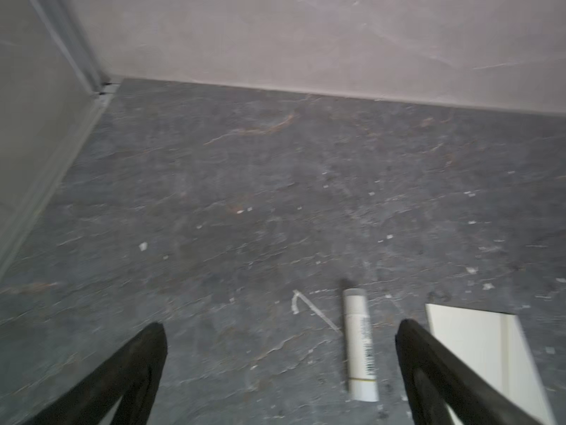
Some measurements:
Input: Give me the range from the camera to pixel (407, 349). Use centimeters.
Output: Pixel (407, 349) sits 9.0 centimeters from the camera.
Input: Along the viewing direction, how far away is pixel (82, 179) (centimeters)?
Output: The distance between the lens and pixel (82, 179) is 34.6 centimeters.
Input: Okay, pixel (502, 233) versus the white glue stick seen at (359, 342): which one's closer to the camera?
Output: Comparing how far pixel (502, 233) and the white glue stick seen at (359, 342) are from the camera, the nearer is the white glue stick seen at (359, 342).
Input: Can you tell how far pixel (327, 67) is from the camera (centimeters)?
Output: The estimated depth of pixel (327, 67) from the camera is 46.4 centimeters.
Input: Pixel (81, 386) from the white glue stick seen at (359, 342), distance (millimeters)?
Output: Pixel (81, 386) and the white glue stick seen at (359, 342) sit about 247 millimeters from each other.
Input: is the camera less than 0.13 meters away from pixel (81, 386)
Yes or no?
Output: yes
